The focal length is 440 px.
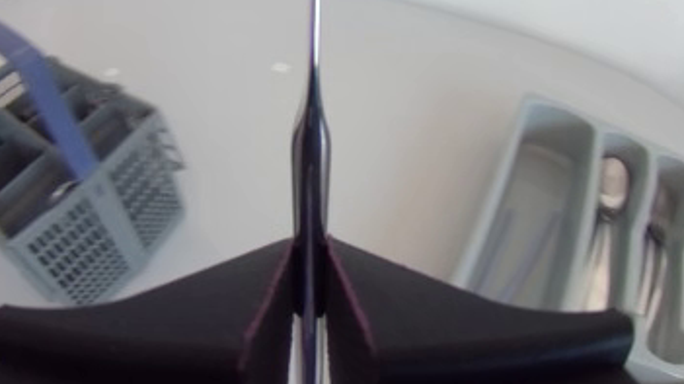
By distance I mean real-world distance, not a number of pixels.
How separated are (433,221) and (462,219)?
0.092 ft

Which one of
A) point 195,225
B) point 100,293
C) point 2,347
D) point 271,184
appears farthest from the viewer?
point 271,184

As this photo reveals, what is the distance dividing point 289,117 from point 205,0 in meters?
0.350

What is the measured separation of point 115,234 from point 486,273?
0.291 metres

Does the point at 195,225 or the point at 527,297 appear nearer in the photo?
the point at 527,297

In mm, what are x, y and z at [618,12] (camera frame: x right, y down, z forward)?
(424, -252, 534)

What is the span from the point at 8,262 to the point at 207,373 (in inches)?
16.31

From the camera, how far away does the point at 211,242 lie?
0.365 metres

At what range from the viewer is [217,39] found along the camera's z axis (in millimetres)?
584

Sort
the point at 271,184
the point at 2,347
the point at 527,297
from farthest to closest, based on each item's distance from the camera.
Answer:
1. the point at 271,184
2. the point at 527,297
3. the point at 2,347

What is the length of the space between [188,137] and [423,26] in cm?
38.7

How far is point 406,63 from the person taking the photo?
0.550m

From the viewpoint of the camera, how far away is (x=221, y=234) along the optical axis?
0.371m

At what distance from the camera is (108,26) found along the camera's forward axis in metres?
0.616

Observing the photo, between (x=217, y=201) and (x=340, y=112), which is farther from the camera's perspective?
(x=340, y=112)

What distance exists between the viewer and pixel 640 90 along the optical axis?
1.780 feet

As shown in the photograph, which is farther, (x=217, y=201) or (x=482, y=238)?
(x=217, y=201)

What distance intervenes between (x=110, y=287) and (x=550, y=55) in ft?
2.065

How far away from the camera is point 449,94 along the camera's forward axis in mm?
511

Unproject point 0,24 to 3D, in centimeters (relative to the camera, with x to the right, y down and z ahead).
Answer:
(-20.8, -9.5, 19.6)

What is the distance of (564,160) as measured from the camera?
0.428 metres

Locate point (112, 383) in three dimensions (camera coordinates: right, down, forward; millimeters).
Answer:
(-26, 23, 43)

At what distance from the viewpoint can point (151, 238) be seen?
0.343 meters
